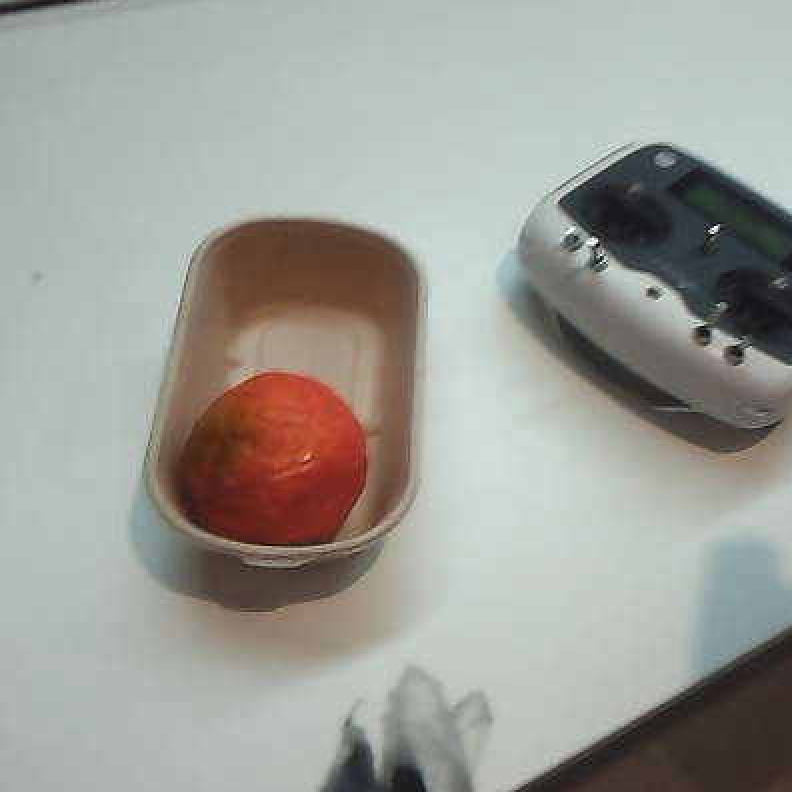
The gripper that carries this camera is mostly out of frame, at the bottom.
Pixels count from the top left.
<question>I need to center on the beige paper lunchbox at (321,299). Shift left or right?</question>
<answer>I'm going with left.</answer>
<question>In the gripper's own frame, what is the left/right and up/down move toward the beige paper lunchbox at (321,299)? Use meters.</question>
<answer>Go 0.071 meters left and 0.100 meters down.</answer>
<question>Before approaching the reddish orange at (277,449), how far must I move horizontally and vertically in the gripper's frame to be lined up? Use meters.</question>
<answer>It's 0.067 meters left and 0.105 meters down.</answer>
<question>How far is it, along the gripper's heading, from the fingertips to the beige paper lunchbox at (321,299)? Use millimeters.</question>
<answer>388 millimeters ahead.</answer>
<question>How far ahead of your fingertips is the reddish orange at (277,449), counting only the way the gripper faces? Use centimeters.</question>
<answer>It's 24.1 centimeters.</answer>
